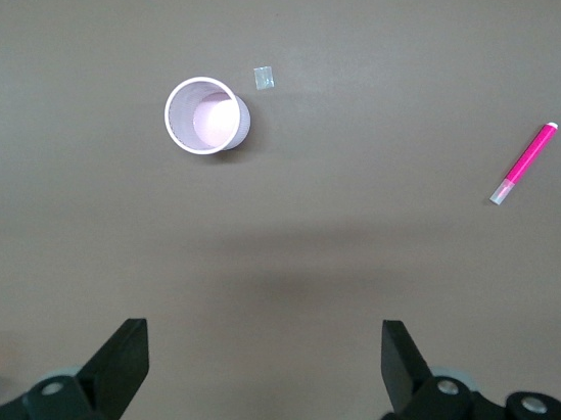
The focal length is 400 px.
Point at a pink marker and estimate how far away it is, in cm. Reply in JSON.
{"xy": [548, 131], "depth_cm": 53.0}
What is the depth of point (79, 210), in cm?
58.1
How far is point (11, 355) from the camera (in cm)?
60.9
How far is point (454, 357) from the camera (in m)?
0.574
